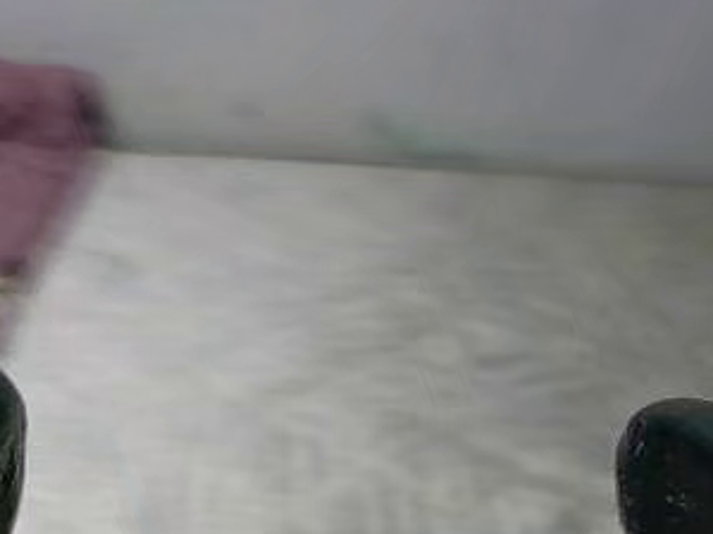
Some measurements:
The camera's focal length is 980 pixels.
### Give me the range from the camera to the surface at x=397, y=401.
83.9 cm

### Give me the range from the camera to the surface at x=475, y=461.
77.0 cm

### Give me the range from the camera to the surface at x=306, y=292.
101.4 cm

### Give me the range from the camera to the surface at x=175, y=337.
89.5 cm

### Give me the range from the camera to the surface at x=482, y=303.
103.0 cm

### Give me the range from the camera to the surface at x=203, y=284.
100.0 cm

